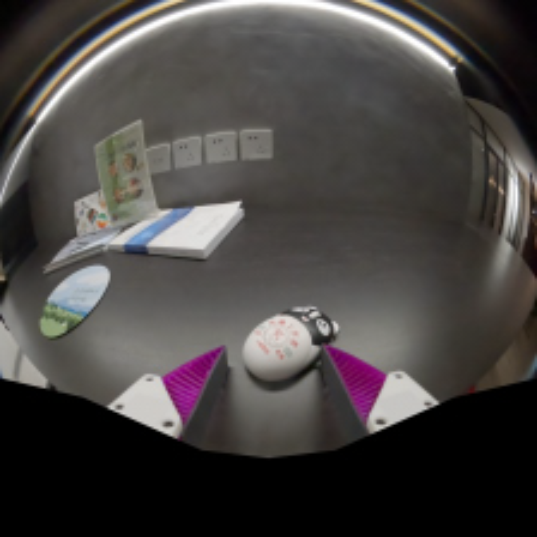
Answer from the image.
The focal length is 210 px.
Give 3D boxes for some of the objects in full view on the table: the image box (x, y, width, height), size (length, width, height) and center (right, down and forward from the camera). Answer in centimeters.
white panda figurine: [242, 307, 96, 74]; [8.9, 4.6, 4.6]; [2.2, 7.1, 18.0] cm

